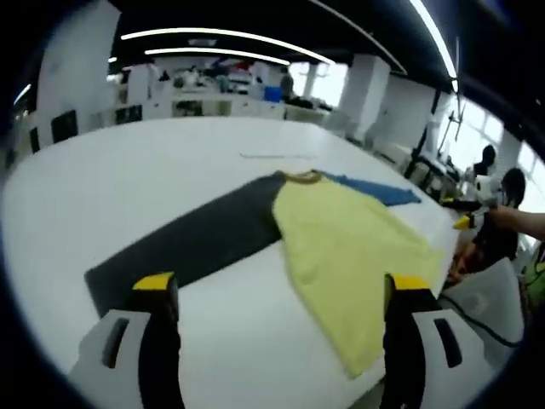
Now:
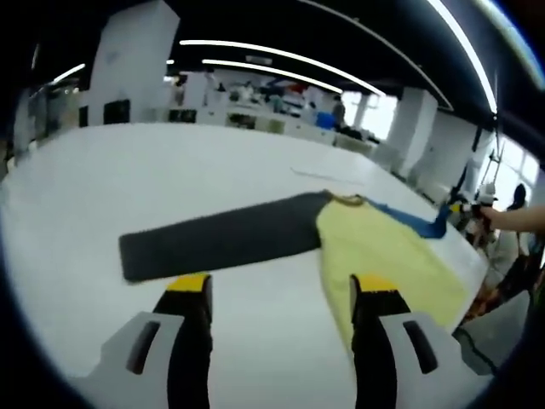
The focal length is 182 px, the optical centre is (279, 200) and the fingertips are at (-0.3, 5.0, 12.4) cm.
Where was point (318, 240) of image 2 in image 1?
[277, 229]
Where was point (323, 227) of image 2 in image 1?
[280, 212]
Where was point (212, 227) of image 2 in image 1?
[173, 236]
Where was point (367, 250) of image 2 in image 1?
[331, 231]
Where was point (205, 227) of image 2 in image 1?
[167, 237]
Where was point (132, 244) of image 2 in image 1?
[99, 275]
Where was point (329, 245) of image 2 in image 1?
[290, 232]
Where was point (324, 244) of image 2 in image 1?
[284, 231]
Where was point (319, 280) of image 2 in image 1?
[286, 274]
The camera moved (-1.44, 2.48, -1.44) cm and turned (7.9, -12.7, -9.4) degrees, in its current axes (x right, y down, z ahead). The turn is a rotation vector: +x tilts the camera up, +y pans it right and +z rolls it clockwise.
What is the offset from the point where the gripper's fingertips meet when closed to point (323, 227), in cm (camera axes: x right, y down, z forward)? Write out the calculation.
In image 1: (280, 212)
Lens distortion: small
With the camera's turn undone = (280, 212) rotated by (-7.9, 12.7, 9.4) degrees = (317, 242)
Parallax in y = 242 - 227 = 15 px
Pixels from centre = 242 - 200 = 42 px
Depth = (focal length × move down - pixels from centre × move ahead) / parallax = (182 × 2.48 - 42 × (-1.44)) / 15 = (451.36 - (-60.48)) / 15 = 511.84 / 15 = 34.1 cm
Right of the camera ≈ 8.4 cm
Down from the camera ≈ 5.2 cm
Offset = (right, down, depth) - fingertips = (8.4, 5.2, 34.1) - (-0.3, 5.0, 12.4) = (8.7, 0.2, 21.7) cm
If I closed now, would that point be between the fingertips? no
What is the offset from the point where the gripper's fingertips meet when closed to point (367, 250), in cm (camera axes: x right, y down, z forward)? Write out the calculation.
In image 1: (331, 231)
Lens distortion: too large to triangulate
Depth ≈ 30.0 cm
Right of the camera ≈ 16.3 cm
Down from the camera ≈ 9.4 cm
Offset = (right, down, depth) - fingertips = (16.3, 9.4, 30.0) - (-0.3, 5.0, 12.4) = (16.6, 4.4, 17.6) cm
If I closed now, would that point be between the fingertips? no
